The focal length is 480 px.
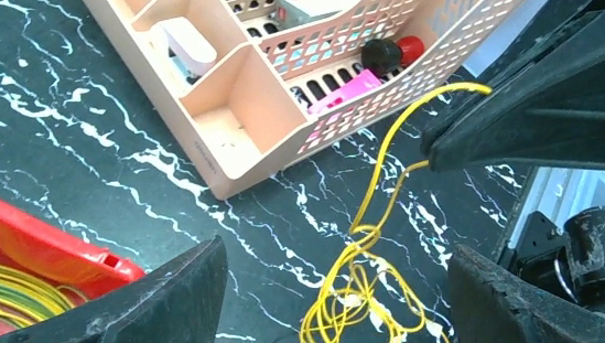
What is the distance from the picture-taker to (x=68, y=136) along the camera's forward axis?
39.3 cm

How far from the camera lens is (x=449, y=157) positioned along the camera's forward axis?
165mm

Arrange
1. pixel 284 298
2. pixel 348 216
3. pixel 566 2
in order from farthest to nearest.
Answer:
pixel 348 216 → pixel 284 298 → pixel 566 2

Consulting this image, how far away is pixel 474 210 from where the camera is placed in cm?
52.4

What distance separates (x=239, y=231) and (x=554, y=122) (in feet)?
0.954

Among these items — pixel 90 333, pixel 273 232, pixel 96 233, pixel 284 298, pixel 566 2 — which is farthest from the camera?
pixel 273 232

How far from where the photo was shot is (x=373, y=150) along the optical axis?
507mm

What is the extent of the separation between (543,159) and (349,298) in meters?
0.277

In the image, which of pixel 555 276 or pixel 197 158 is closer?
pixel 197 158

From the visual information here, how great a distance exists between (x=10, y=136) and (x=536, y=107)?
14.60 inches

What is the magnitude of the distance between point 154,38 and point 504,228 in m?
0.413

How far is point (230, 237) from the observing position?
40.3cm

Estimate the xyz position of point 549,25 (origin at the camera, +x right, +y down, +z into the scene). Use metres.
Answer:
(0.081, -0.047, 0.151)

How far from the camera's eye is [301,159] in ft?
1.519

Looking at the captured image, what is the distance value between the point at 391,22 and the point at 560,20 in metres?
0.413

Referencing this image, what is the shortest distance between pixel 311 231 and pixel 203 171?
0.109m

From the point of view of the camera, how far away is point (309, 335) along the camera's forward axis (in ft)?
1.266

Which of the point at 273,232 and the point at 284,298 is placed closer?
the point at 284,298

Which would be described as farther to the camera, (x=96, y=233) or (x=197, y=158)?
(x=197, y=158)

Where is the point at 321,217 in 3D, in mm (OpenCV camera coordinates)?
(18, 44, 444)

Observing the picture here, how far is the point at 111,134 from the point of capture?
1.338ft

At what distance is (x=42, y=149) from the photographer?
0.381 m

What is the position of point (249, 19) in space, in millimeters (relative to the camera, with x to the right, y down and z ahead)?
(-54, -160, 518)
